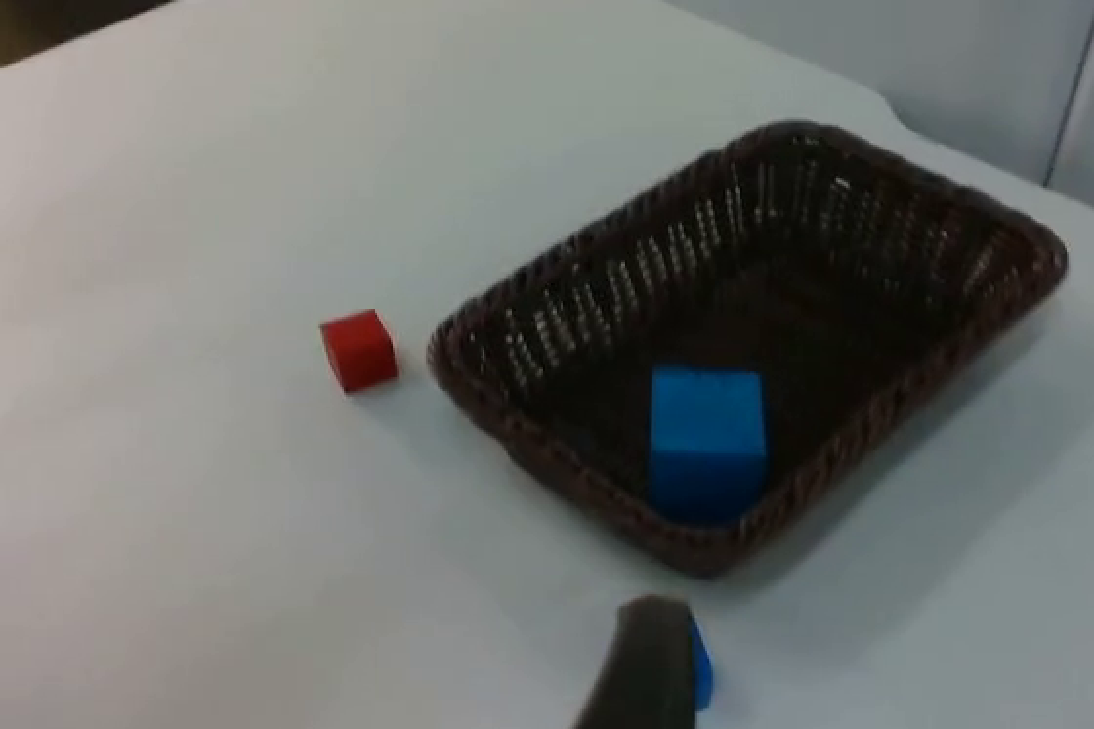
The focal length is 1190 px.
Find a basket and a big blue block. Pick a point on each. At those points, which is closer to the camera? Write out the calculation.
Basket: at (801, 257), depth ≈ 70.0 cm
Big blue block: at (710, 452), depth ≈ 50.8 cm
Compare the depths: 50.8 < 70.0
Answer: big blue block
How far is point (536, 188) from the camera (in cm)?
77.0
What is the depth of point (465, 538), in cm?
55.4
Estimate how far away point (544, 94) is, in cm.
85.8
